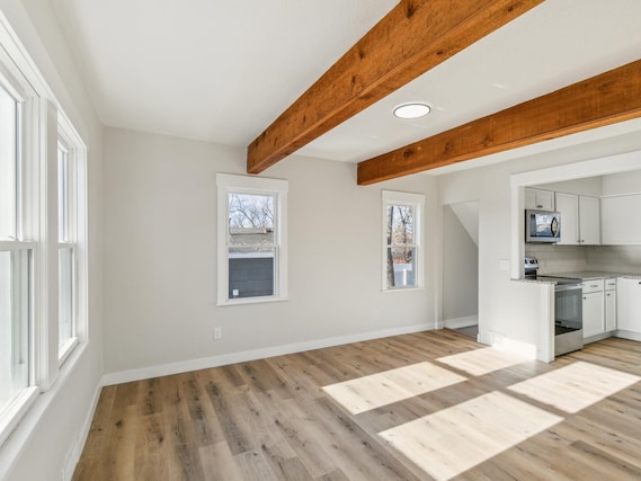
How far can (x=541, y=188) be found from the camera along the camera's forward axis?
179 inches

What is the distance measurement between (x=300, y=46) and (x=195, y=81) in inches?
34.8

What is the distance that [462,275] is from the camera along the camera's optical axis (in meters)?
5.74

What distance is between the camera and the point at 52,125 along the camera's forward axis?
1.73 metres

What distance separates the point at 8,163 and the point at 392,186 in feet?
14.3

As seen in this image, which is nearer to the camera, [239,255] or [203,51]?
[203,51]

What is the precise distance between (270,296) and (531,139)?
3093 mm

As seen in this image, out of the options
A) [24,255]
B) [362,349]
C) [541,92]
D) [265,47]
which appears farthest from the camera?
[362,349]

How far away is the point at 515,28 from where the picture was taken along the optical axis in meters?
1.73

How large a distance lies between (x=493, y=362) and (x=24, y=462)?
4.12 meters

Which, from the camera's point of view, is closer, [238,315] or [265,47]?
[265,47]

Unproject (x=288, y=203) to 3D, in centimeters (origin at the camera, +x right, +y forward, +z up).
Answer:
(-39, 425, 46)

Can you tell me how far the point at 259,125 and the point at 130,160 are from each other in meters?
1.38

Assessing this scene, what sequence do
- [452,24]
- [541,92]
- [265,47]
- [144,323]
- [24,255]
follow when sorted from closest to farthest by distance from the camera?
[452,24] → [24,255] → [265,47] → [541,92] → [144,323]

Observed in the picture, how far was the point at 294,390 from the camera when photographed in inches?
127

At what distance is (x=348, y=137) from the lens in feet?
11.8

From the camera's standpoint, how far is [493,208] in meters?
4.56

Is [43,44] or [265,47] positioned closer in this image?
[43,44]

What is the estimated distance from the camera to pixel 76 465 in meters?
2.13

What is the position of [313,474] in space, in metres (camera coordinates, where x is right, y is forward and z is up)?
(-0.04, 2.07, -1.42)

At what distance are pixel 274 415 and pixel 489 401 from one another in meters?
1.86

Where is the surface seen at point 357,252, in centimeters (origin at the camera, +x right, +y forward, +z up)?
(52, 477, -17)

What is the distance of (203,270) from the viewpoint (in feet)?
12.4
